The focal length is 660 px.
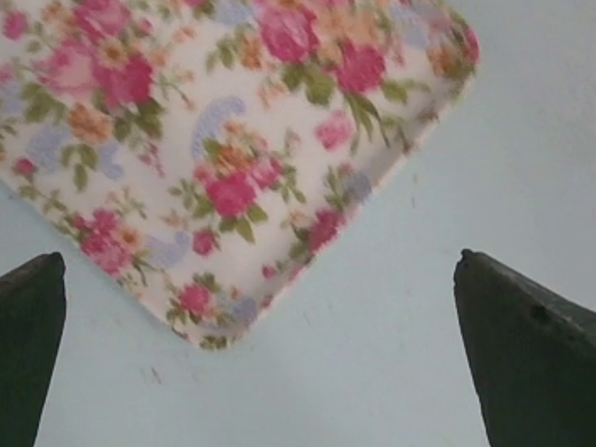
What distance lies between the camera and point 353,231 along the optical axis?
34.6 cm

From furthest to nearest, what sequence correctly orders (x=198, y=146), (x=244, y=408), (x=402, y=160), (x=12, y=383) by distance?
1. (x=244, y=408)
2. (x=198, y=146)
3. (x=402, y=160)
4. (x=12, y=383)

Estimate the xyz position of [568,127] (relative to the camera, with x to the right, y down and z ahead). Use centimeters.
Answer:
(13.2, -4.7, 32.6)

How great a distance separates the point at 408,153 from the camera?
321 mm

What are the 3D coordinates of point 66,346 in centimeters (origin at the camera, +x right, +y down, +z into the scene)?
(-13.1, 7.0, 37.3)

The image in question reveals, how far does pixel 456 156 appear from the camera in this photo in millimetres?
334

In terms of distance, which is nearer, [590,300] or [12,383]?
[12,383]

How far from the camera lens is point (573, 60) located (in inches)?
12.63

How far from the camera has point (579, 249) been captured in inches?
13.23

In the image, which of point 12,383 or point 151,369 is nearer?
point 12,383

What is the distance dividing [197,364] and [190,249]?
2.56 inches

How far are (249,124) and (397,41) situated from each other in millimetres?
85

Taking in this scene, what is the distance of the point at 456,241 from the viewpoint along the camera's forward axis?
34.1 centimetres

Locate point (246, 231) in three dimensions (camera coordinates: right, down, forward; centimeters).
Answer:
(-2.7, 0.4, 34.9)

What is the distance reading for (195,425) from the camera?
1.225 ft

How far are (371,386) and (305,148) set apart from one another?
132mm

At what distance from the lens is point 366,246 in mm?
346

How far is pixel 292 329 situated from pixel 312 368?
24mm

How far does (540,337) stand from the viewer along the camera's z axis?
10.5cm

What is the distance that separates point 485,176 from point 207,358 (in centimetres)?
17.6

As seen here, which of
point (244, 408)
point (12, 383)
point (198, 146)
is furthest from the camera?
point (244, 408)

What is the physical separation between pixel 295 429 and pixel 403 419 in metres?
0.059

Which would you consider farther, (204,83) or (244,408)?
(244,408)
